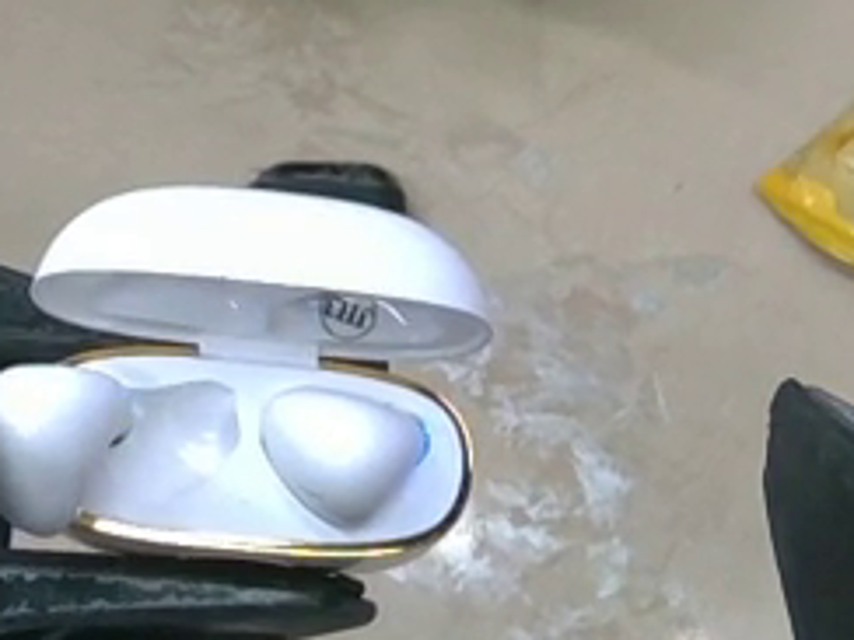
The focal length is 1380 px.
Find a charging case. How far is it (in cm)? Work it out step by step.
Pixel: (246, 299)
Edge pixels: (241, 553), (270, 190)
Size in pixels = sqrt((270 - 241)**2 + (553 - 190)**2) = 364 px
True size ~ 4.2 cm
Distance = focal length * true size / size in pixels = 1380 * 4.2 / 364 = 15.9 cm
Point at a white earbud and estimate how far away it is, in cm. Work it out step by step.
Pixel: (341, 449)
Edge pixels: (291, 393), (390, 492)
Size in pixels = sqrt((390 - 291)**2 + (492 - 393)**2) = 140 px
True size ~ 1.6 cm
Distance = focal length * true size / size in pixels = 1380 * 1.6 / 140 = 15.8 cm
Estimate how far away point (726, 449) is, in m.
0.496
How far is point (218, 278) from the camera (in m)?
0.153
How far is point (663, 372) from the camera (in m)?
0.513
